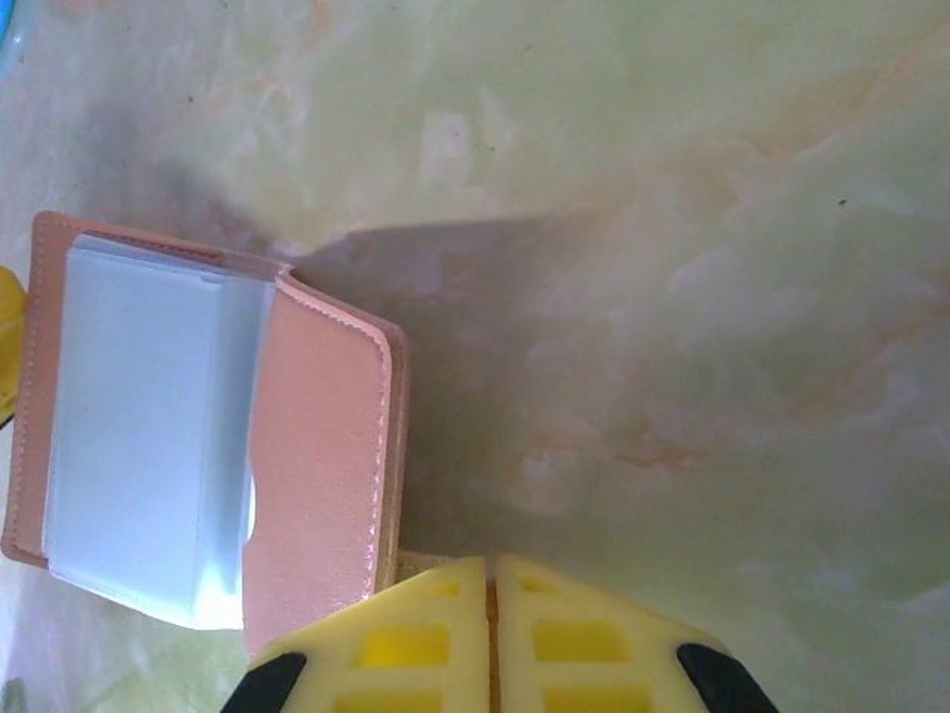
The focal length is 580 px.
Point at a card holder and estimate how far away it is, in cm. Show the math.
Position in the image: (210, 431)
Endpoints: (191, 627), (229, 253)
Size in pixels = sqrt((229 - 191)^2 + (627 - 253)^2) = 376 px
Actual size ≈ 9.8 cm
Distance = focal length * actual size / size in pixels = 580 * 9.8 / 376 = 15.1 cm
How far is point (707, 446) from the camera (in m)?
0.086
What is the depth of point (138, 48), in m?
0.203
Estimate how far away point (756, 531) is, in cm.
8.2
